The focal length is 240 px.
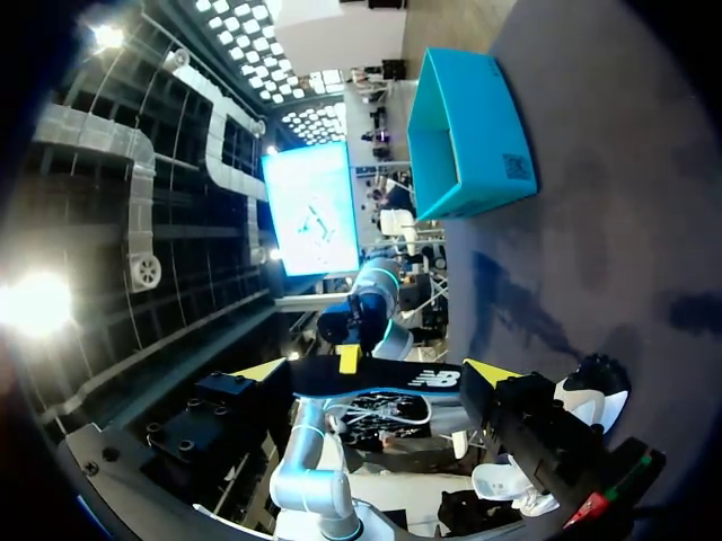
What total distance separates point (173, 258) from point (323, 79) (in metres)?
6.15

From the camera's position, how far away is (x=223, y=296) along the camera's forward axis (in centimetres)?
474.1

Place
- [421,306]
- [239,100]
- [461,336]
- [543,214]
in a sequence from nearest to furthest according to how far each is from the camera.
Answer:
[543,214], [461,336], [421,306], [239,100]

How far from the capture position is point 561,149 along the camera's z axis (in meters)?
0.22

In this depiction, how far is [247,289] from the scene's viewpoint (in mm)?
5644

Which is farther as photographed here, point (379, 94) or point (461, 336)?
point (379, 94)

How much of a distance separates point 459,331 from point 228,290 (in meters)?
5.63

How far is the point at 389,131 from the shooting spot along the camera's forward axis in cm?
610.7

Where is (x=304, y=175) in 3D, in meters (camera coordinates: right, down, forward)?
(-0.512, -0.719, 1.511)

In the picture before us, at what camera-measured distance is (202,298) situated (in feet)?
13.31

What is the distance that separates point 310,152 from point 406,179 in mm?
3193

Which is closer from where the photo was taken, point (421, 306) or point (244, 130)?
point (421, 306)

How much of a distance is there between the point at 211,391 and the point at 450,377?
10.25 inches

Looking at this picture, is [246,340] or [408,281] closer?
[408,281]

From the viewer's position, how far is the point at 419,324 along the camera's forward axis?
133.83 inches

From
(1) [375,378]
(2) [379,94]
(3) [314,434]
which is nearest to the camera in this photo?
(1) [375,378]

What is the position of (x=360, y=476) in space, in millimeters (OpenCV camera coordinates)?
(-212, 2600, 2290)

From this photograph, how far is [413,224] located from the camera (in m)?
2.79

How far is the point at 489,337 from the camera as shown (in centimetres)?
54.8

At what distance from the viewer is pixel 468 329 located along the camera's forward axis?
70.4cm

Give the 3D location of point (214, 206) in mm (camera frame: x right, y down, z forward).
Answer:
(-3707, -1616, 4356)

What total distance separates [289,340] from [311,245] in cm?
548.2

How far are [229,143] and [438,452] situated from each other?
7337 mm
